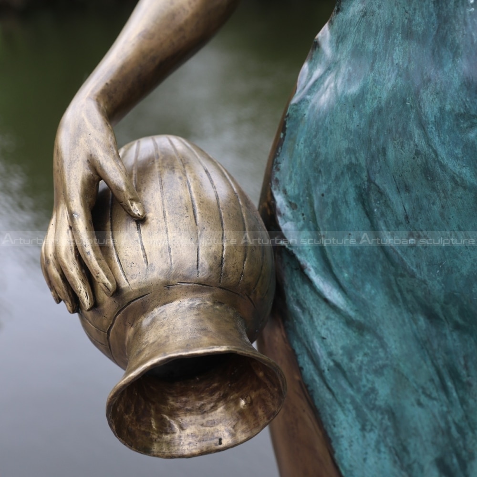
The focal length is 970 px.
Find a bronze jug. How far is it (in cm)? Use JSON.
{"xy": [184, 305], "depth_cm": 79.0}
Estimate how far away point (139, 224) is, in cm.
81.6
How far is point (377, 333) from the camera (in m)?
0.907
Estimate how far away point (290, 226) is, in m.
0.952
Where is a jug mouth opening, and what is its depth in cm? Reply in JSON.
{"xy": [197, 404], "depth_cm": 82.8}
